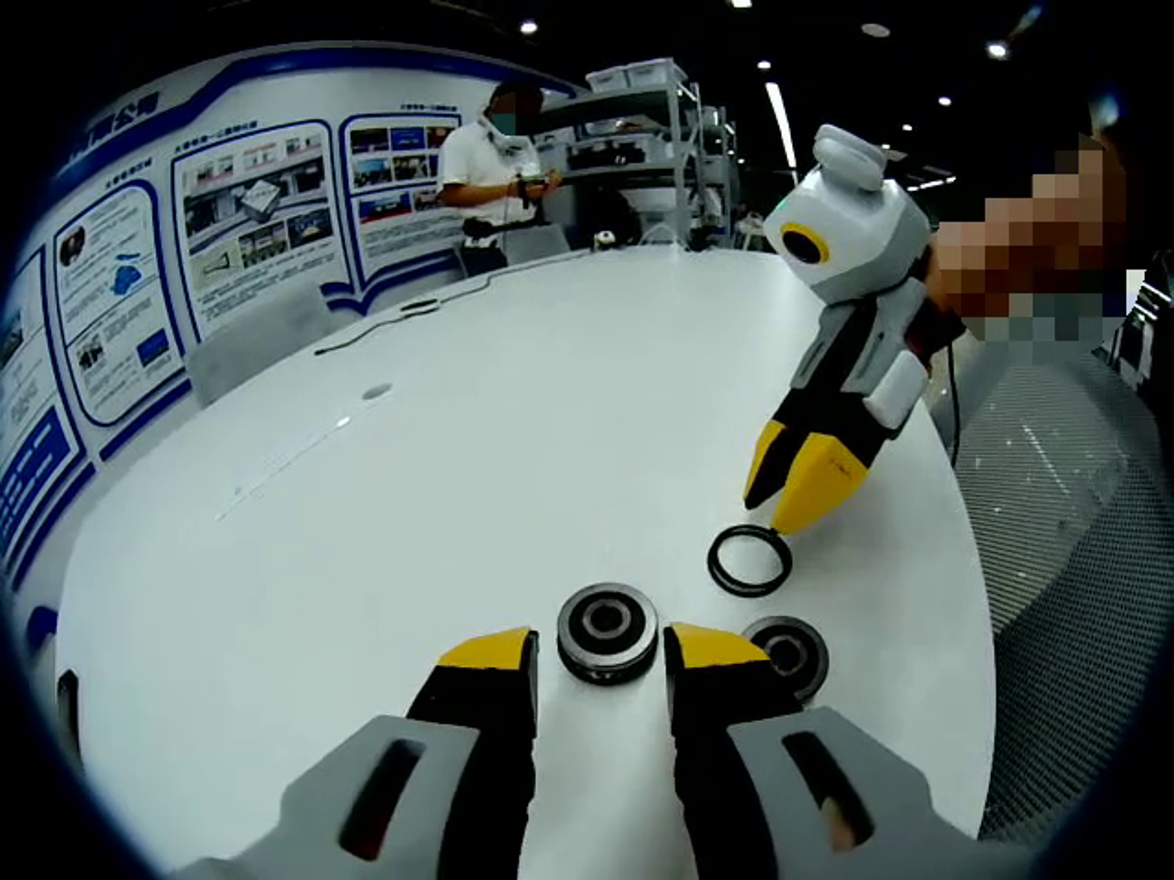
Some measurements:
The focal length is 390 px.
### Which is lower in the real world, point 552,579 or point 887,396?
point 552,579

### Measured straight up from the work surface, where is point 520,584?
0 mm

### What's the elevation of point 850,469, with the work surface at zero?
67 mm

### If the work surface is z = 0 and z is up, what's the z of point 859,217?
169 mm

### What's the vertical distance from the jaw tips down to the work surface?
48 mm

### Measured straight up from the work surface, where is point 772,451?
47 mm

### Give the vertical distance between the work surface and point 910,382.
106 mm

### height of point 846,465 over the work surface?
68 mm

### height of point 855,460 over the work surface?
71 mm

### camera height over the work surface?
162 mm

